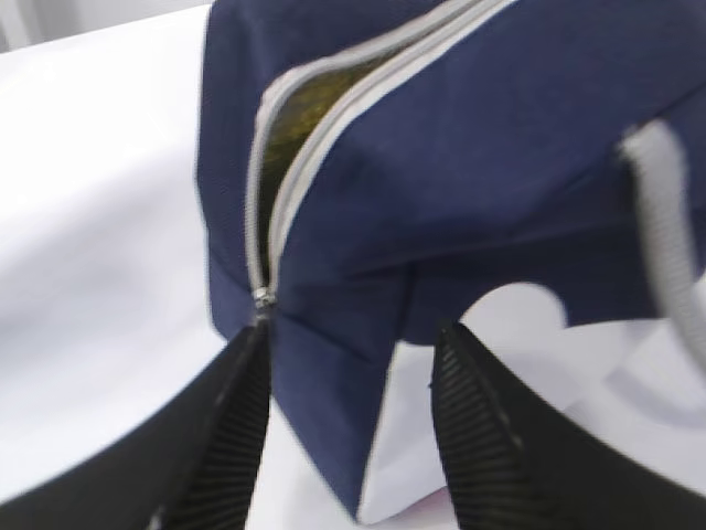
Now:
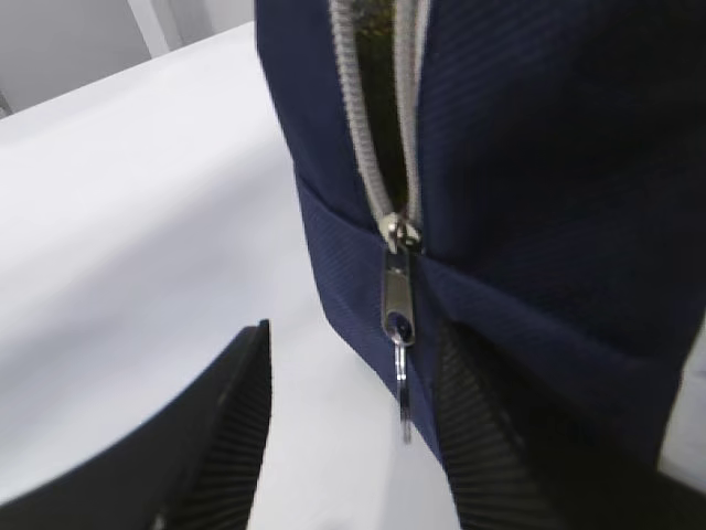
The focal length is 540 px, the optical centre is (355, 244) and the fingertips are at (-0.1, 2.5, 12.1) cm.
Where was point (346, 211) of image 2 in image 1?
[237, 278]
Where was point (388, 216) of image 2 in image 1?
[261, 288]
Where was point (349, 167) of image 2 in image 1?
[242, 257]
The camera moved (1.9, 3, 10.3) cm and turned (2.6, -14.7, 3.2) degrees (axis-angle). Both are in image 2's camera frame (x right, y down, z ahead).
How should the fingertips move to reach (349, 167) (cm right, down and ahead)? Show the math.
In image 1: (242, 257)
Lens distortion: small
Corrected for the turn = (242, 257) rotated by (-2.6, 14.7, -3.2) degrees = (384, 284)
Parallax in y = 284 − 167 = 117 px
Pixels from centre = 284 − 244 = 40 px
Depth = (focal length × move down − pixels from centre × move ahead) ÷ parallax = (540 × 3 − 40 × 10.3) ÷ 117 = (1620 − 412) ÷ 117 = 1208 ÷ 117 = 10.3 cm
Right of the camera = (x − centre x) × depth ÷ focal length = (349 − 355) × 10.3 ÷ 540 = -0.1 cm
Down from the camera = (y − centre y) × depth ÷ focal length = (167 − 244) × 10.3 ÷ 540 = -1.5 cm
From the fingertips = (right, down, depth) − fingertips = (-0.1, -1.5, 10.3) − (-0.1, 2.5, 12.1) = (0.0, -4.0, -1.8) cm
Between the fingers? no
